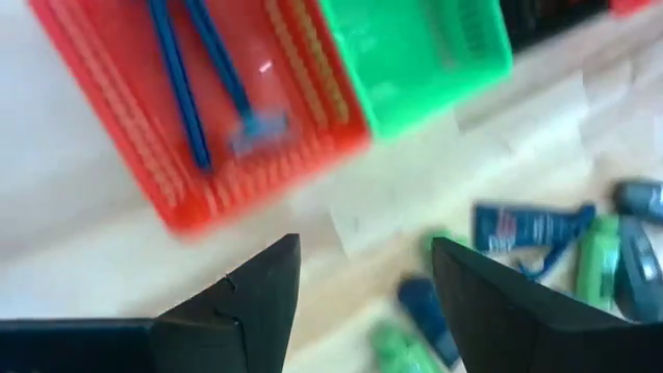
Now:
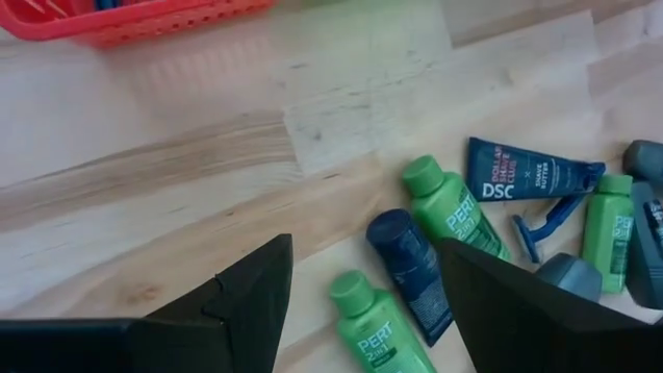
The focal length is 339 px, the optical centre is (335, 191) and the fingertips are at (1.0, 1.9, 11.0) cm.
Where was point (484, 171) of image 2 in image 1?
[489, 229]
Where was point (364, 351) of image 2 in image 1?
out of view
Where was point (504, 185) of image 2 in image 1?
[506, 239]
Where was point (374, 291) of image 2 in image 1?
[405, 338]
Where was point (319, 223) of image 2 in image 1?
[359, 291]
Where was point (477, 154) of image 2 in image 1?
[483, 217]
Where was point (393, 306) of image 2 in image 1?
[422, 349]
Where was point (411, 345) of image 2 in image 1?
out of view
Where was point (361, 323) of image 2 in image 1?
[397, 362]
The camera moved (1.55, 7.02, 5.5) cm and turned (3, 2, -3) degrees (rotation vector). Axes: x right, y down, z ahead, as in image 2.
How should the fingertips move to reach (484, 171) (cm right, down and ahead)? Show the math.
Same point in image 1: (489, 229)
Lens distortion: small
With the camera's turn undone = (489, 229) rotated by (-3, -2, 3) degrees = (473, 254)
Disparity in y = 254 - 171 = 83 px
Pixels from centre = 254 - 191 = 63 px
Depth = (focal length * move down - pixels from centre * move ahead) / disparity = (339 * 7.02 - 63 * 5.5) / 83 = (2379.78 - 346.5) / 83 = 2033.28 / 83 = 24.5 cm
Right of the camera = (x - centre x) * depth / focal length = (484 - 335) * 24.5 / 339 = 10.8 cm
Down from the camera = (y - centre y) * depth / focal length = (171 - 191) * 24.5 / 339 = -1.4 cm
Offset = (right, down, depth) - fingertips = (10.8, -1.4, 24.5) - (1.0, 1.9, 11.0) = (9.8, -3.3, 13.5) cm
Between the fingers? no
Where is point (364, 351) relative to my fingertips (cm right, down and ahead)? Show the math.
Same point in image 1: out of view, so can't triangulate
Depth ~ 19.7 cm
Right of the camera = (x - centre x) * depth / focal length = (364 - 335) * 19.7 / 339 = 1.7 cm
Down from the camera = (y - centre y) * depth / focal length = (351 - 191) * 19.7 / 339 = 9.3 cm
Offset = (right, down, depth) - fingertips = (1.7, 9.3, 19.7) - (1.0, 1.9, 11.0) = (0.7, 7.4, 8.7) cm
Between the fingers? no
